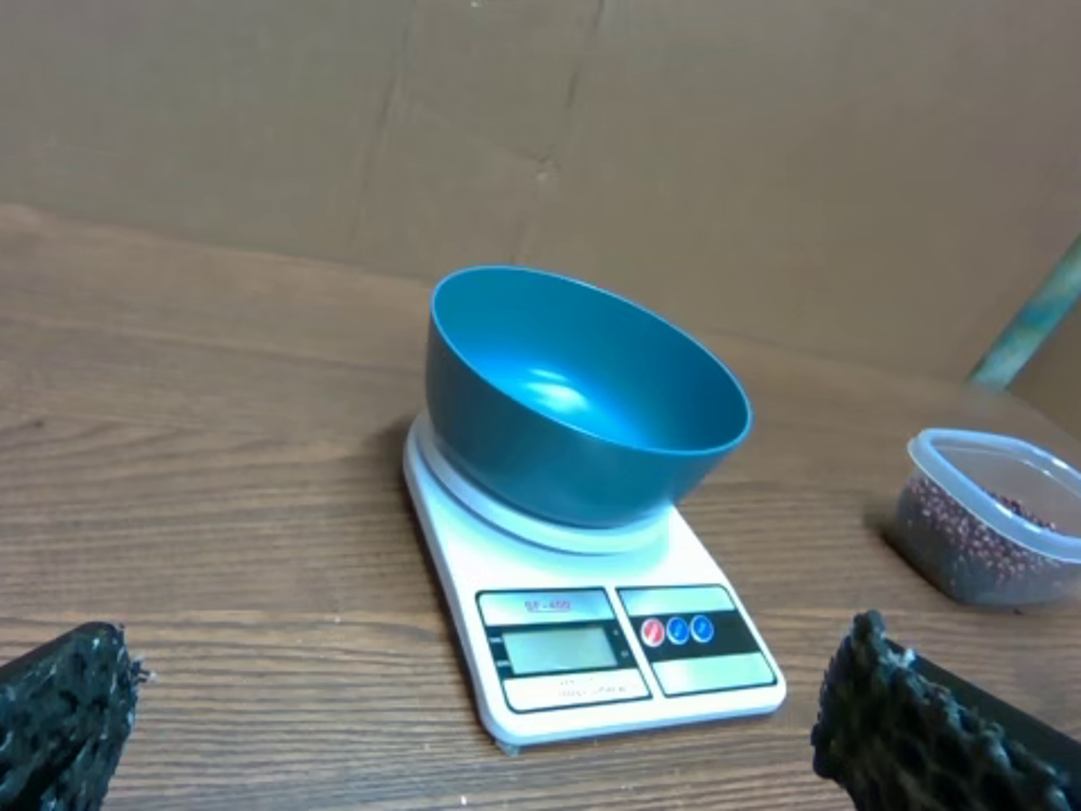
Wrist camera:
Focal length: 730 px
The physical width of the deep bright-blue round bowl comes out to 13.4 cm.
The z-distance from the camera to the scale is 31.7 cm.
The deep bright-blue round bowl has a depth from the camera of 43.4 cm.
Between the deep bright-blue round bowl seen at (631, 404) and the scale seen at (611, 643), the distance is 16.0 cm.
